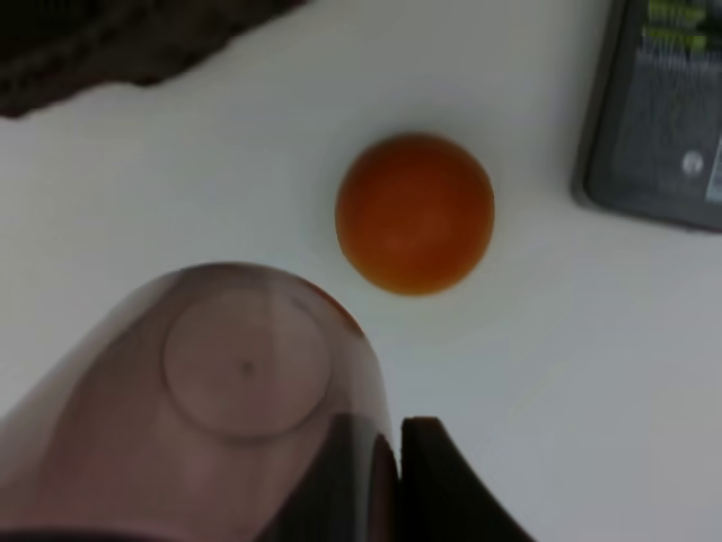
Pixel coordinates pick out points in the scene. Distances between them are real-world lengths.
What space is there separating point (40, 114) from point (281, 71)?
132 mm

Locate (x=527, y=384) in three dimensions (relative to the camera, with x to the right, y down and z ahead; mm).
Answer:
(84, 57, 338)

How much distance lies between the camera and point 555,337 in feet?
1.093

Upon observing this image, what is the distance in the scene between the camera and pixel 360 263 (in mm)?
308

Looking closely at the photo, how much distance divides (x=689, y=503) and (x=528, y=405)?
0.088m

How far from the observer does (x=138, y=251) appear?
363 mm

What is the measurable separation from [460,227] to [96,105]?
0.201m

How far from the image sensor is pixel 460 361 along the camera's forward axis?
34.2cm

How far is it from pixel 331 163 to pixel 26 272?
179mm

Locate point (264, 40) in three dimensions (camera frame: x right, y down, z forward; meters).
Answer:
(-0.045, -0.112, 0.337)

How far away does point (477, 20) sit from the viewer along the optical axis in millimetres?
318

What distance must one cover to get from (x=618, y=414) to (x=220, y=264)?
0.211 meters

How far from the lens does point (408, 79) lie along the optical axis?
1.069 feet

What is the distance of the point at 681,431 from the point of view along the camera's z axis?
329 mm

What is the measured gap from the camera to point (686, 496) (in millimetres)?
332

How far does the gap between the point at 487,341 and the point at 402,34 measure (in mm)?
153

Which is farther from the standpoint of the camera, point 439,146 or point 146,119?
point 146,119

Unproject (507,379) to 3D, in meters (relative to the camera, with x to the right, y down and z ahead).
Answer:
(0.074, 0.055, 0.340)

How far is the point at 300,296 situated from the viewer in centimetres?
34.9

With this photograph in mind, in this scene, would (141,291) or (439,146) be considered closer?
(439,146)
